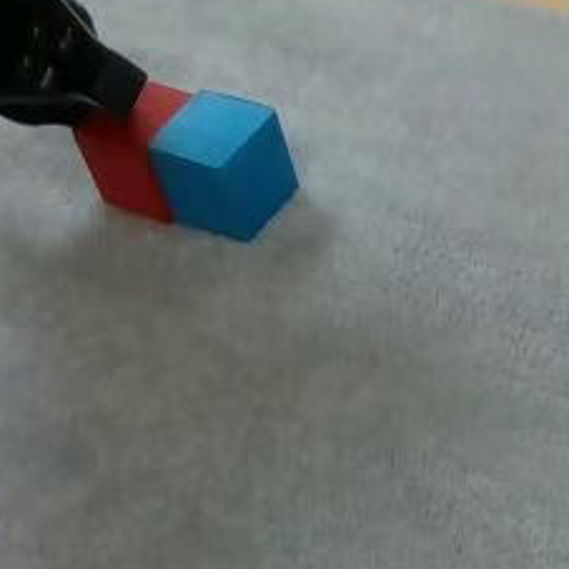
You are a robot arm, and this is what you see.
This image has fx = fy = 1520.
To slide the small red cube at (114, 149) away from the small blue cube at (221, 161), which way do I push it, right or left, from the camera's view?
left
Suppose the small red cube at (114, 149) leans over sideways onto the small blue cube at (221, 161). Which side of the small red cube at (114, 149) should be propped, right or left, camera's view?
right
